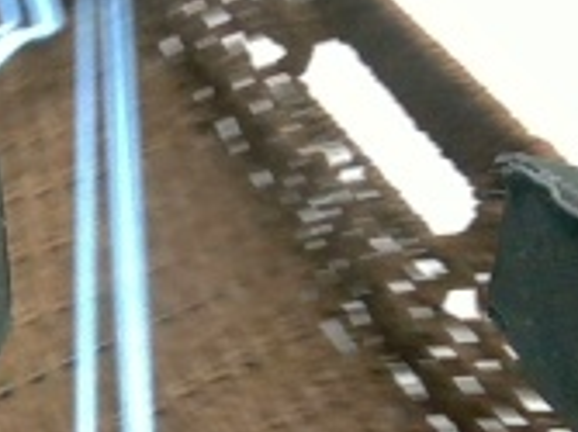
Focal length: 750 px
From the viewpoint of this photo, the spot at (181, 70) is 0.33 m away.
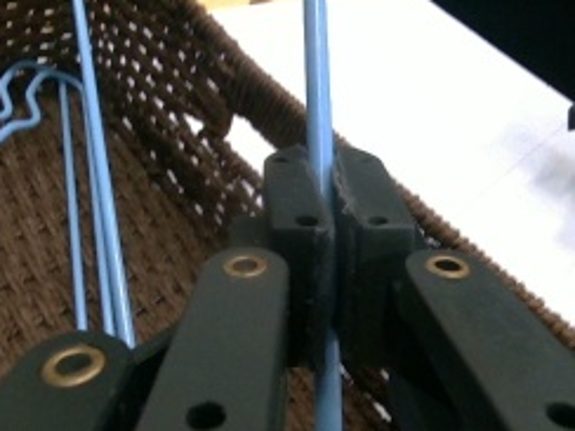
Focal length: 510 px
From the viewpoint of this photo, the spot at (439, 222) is 0.20 m away.
